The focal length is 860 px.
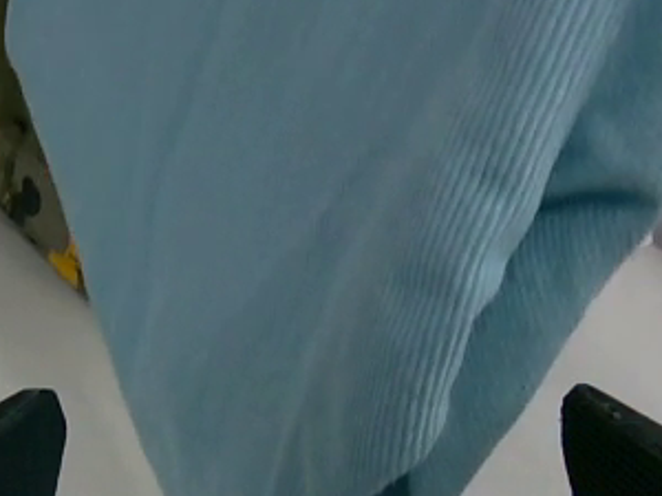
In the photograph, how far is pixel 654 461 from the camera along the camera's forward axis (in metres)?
0.109

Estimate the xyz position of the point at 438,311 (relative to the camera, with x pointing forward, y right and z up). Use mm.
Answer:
(121, 15, -9)

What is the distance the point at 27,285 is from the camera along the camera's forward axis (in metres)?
0.538

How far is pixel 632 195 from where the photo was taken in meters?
0.121

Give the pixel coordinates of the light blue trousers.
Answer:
(354, 166)

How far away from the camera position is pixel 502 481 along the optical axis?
542mm

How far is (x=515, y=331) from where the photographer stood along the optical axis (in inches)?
5.08

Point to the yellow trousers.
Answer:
(14,100)

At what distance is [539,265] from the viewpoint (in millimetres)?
126

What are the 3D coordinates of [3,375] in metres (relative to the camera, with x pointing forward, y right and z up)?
(0.482, -0.187, -0.073)

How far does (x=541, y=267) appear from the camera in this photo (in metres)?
0.126

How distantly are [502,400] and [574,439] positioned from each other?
0.020 m

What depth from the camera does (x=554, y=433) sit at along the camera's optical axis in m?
0.591

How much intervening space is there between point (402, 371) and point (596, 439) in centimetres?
3.3

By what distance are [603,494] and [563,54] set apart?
2.52 inches
